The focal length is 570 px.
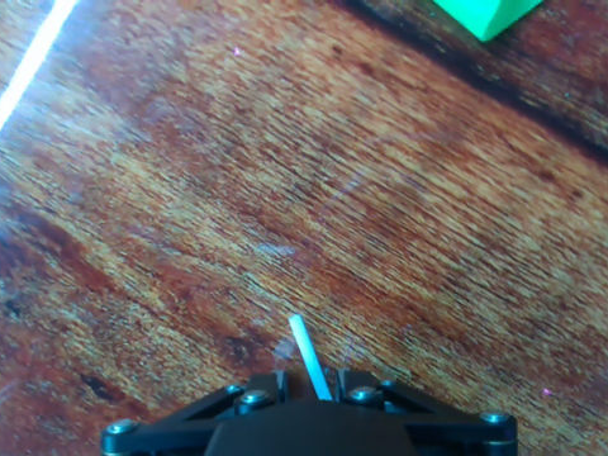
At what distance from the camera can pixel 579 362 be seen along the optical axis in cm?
25.2

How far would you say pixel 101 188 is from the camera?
266mm

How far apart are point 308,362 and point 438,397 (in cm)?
6.2

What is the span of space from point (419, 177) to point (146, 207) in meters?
0.125

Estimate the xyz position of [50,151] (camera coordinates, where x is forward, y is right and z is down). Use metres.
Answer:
(0.267, -0.116, -0.035)

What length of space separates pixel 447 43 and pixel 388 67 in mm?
27

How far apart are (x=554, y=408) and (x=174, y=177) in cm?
20.0

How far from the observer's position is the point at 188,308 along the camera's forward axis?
26.9cm

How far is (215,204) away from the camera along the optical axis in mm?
261

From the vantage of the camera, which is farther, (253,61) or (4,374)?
(4,374)

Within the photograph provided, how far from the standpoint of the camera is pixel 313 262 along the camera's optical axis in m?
0.259

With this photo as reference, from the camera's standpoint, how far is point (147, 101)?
258 mm

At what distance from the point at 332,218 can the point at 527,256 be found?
0.087 m

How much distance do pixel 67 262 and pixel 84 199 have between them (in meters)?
0.031

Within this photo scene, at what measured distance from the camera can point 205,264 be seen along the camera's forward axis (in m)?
0.265

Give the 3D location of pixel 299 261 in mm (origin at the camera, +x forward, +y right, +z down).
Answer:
(260, -2, 15)

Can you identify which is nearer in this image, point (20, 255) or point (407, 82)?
point (407, 82)

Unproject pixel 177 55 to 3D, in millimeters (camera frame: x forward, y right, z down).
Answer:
(254, -56, -76)

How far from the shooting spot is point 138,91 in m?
0.258

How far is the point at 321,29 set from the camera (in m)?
0.245
